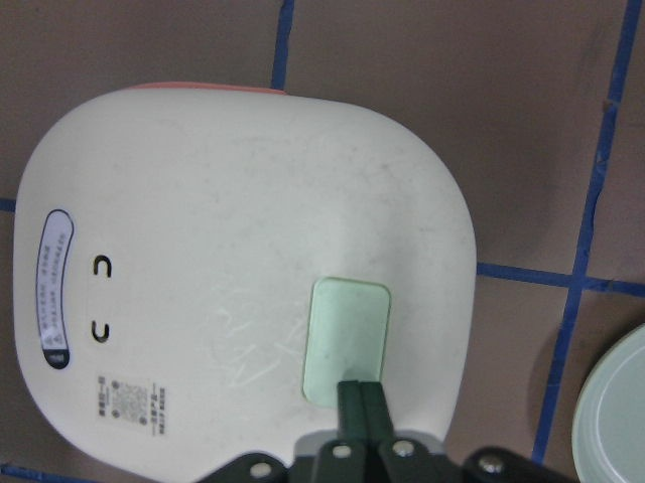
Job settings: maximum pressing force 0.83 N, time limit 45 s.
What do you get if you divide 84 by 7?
12
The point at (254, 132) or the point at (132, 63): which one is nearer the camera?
The point at (254, 132)
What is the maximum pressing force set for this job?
The maximum pressing force is 0.83 N.
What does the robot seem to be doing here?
Apparently pressing the pale green button.
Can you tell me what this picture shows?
A white rounded appliance with a pale green button sits on a brown surface marked with blue tape, with a black gripper at the bottom edge and part of a pale round object at the right.
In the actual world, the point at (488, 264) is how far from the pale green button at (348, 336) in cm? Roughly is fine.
About 22 cm
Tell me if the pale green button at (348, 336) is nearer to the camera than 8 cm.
No
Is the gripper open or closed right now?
It looks closed.
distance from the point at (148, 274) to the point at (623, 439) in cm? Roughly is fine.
About 38 cm
